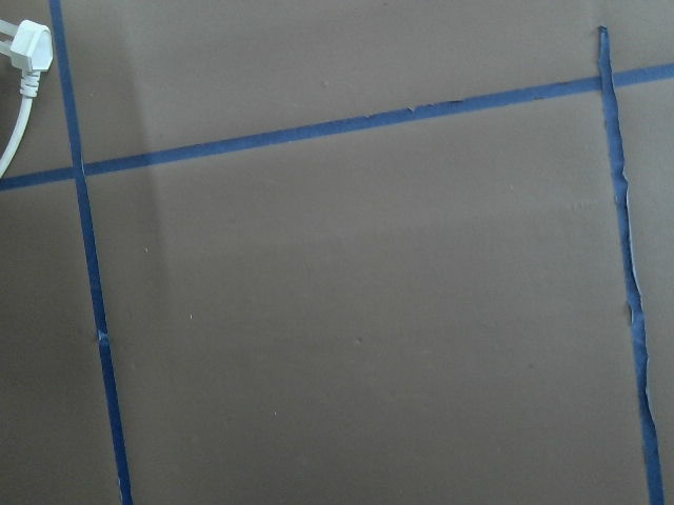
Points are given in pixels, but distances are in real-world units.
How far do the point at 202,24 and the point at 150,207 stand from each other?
0.483ft

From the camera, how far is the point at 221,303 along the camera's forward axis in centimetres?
38.1

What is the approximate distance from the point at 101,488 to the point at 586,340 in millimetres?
395

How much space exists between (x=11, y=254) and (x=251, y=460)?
260mm

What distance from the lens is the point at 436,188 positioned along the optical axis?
0.356m

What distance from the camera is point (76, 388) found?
400 mm

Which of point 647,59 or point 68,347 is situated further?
point 68,347

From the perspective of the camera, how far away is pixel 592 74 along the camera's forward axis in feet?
1.111

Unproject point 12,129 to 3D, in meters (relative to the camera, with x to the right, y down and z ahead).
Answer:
(-0.267, -0.103, 0.400)

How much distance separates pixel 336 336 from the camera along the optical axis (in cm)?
36.9

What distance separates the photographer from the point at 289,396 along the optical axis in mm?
376

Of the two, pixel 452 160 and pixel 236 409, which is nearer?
pixel 452 160

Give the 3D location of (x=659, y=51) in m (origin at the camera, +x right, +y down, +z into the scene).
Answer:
(0.220, -0.140, 0.332)

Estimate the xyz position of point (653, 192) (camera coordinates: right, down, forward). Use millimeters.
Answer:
(217, -44, 335)

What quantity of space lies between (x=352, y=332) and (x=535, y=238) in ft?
0.487

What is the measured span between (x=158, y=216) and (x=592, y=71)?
33.5cm

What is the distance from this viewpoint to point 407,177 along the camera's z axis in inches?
14.11

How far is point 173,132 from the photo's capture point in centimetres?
38.2

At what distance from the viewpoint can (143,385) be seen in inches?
15.43

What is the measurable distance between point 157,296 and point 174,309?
18 mm

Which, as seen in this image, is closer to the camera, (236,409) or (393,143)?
(393,143)
